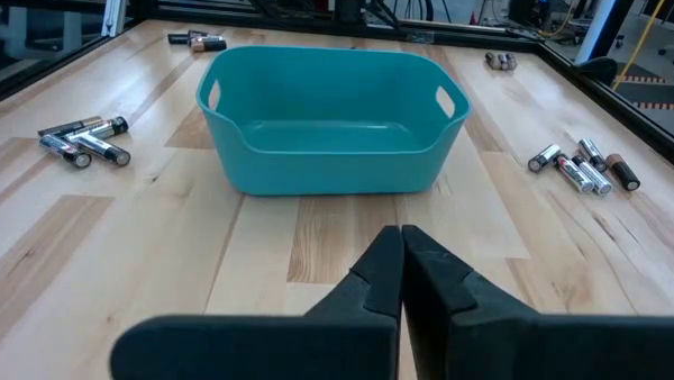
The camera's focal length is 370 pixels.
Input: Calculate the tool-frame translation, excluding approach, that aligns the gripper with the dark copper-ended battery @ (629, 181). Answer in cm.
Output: Right 24.8 centimeters and down 6.7 centimeters
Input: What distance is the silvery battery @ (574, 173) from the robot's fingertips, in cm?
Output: 31.1 centimeters
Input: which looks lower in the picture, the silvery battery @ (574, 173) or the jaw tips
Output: The jaw tips
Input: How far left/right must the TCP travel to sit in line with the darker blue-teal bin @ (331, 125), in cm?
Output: Left 4.2 centimeters
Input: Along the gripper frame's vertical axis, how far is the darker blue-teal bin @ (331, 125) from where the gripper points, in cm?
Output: Down 2.6 centimeters
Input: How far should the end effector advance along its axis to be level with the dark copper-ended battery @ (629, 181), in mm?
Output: 231 millimeters
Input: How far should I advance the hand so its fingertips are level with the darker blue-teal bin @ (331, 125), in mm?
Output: 292 millimeters
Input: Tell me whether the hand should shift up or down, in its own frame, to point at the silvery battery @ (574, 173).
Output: Down
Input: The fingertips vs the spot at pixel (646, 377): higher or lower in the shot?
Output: Higher
